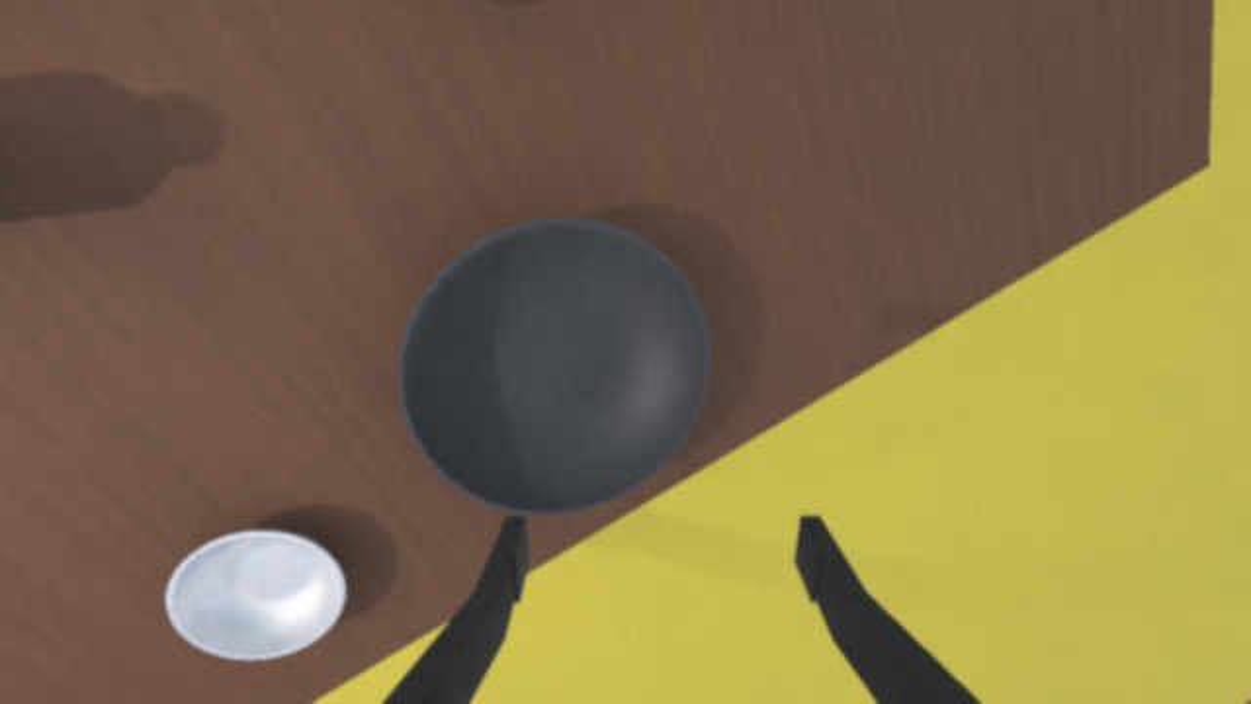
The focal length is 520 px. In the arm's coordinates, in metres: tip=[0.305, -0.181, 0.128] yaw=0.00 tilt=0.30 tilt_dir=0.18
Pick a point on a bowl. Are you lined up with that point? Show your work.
Bowl: pixel (554, 366)
Spot straight below the gripper: (553, 343)
Gap right in the picture ≈ -0.001 m
Gap up in the picture ≈ -0.017 m
Picture right, in the arm's axes = (cos(yaw), sin(yaw)) = (cos(0.00), sin(0.00)) = (1.000, 0.000)
Picture up, in the arm's axes = (-sin(yaw), cos(yaw)) = (0.000, 1.000)
Move = gap right × picture right + gap up × picture up = -0.001 × (1.000, 0.000) + (-0.017) × (0.000, 1.000) = (-0.001, -0.017) m
Goal = tip + move = (0.305, -0.181) + (-0.001, -0.017) = (0.304, -0.198) m
Length of the move = √((-0.001)² + (-0.017)²) = 0.017 m
Lined up (within 0.02 m)? 0.017 < 0.02, so yes
